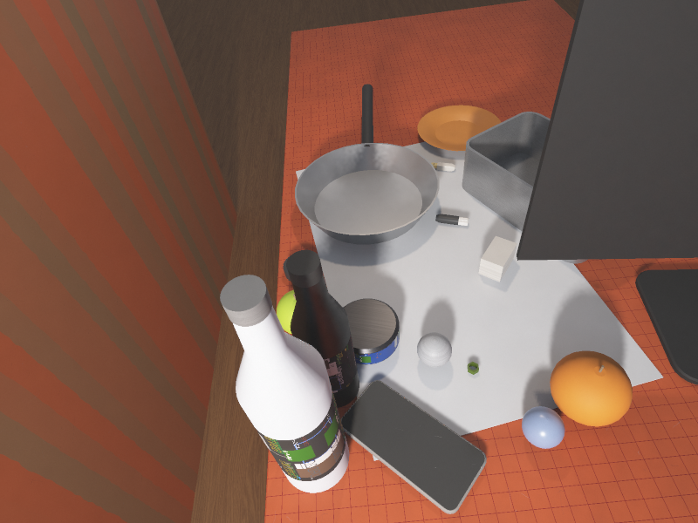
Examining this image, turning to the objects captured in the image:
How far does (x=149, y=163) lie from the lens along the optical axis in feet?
3.636

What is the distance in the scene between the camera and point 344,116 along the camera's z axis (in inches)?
39.24

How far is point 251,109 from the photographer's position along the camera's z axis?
2.419 m

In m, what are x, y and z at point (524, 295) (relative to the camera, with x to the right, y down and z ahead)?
(0.243, 0.046, 0.632)

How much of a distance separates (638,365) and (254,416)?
46.2 cm

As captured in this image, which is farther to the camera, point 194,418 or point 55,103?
point 194,418

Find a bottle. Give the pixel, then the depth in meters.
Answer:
[323, 324], 0.437 meters

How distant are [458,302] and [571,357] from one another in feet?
0.568

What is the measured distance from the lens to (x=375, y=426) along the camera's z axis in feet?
1.712

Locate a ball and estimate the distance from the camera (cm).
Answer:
(543,427), 47.2 cm

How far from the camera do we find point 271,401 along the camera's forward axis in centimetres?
34.4

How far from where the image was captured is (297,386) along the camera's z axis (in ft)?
1.138

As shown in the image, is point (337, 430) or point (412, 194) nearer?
point (337, 430)

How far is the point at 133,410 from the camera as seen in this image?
0.907 m

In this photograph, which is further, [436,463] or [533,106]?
[533,106]

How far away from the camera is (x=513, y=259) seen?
67.7 cm

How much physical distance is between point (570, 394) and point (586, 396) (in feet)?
0.052

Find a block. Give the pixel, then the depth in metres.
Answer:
(497, 258), 0.638 metres

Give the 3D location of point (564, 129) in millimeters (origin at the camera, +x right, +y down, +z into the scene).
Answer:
(181, -111, 384)

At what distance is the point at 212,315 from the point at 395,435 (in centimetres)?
103.0
